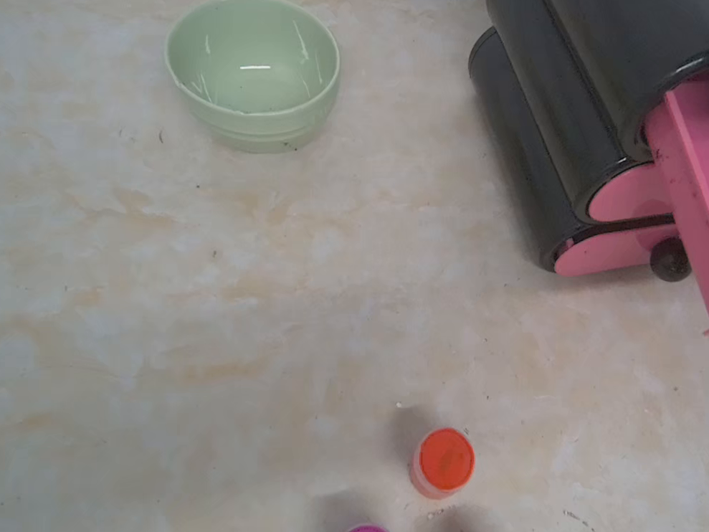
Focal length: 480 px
Okay, the point at x=660, y=147 versus the point at x=589, y=338: which one's closer to the camera?
A: the point at x=660, y=147
B: the point at x=589, y=338
A
The point at x=649, y=201 is how far from the camera?
A: 99 cm
B: 187 cm
C: 53 cm
D: 28 cm
D
Looking at this photo, what's the depth of the point at x=545, y=126?
A: 31 cm
B: 64 cm
C: 7 cm
D: 15 cm
A
How far is it from the point at x=589, y=338 over to the point at x=660, y=147?
A: 14 cm
B: 22 cm
C: 35 cm
D: 9 cm
A
What's the camera depth reading for the point at x=171, y=358?
A: 18 cm
B: 30 cm
C: 52 cm
B
